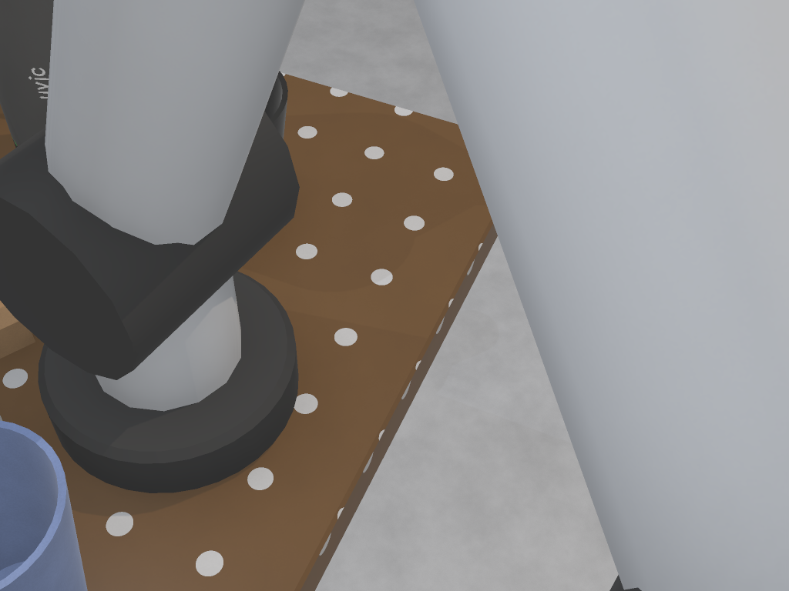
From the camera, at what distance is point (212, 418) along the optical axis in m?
0.460

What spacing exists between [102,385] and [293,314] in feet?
0.397

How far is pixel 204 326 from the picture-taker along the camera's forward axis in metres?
0.435

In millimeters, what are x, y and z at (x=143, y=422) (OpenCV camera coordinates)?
(-117, 59, 458)

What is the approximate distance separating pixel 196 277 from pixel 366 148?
0.274 m

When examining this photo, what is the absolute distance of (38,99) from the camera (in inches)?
20.79

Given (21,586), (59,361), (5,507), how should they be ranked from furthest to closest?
(59,361)
(5,507)
(21,586)

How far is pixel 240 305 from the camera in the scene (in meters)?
0.506

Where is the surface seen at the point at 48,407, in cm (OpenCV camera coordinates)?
(-16.4, 5.3, 46.5)

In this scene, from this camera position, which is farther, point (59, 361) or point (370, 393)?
point (370, 393)

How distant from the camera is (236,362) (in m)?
0.480

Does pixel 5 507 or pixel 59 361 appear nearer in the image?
pixel 5 507

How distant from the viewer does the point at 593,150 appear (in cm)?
14.1

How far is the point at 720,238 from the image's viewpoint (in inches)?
5.36

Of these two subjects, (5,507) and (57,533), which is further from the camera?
(5,507)

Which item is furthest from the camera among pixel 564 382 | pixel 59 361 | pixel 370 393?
pixel 370 393

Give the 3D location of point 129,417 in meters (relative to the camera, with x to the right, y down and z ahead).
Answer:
(-0.124, 0.057, 0.460)

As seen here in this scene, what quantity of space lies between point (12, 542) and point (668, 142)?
0.386 m

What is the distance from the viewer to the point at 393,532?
48.18 inches

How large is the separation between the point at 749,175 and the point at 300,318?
0.425 meters

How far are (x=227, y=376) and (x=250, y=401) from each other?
0.017 meters

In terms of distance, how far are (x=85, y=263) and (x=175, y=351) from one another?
0.303ft

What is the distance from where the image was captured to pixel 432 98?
1.790 m
